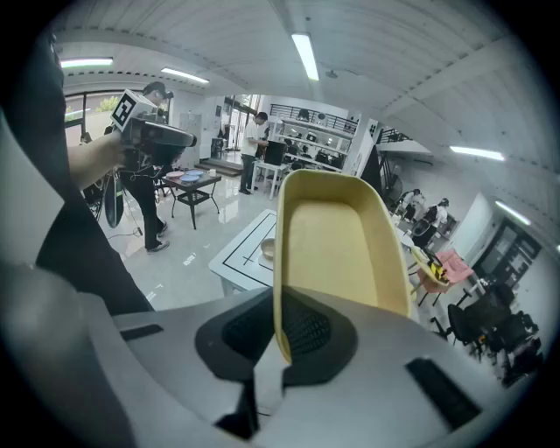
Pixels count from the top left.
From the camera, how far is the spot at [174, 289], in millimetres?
around 1007mm
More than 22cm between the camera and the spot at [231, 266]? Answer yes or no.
yes
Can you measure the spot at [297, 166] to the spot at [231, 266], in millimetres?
around 3218mm
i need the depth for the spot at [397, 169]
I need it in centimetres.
around 455cm
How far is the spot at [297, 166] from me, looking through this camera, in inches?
around 127in
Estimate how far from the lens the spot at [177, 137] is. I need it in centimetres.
around 18cm
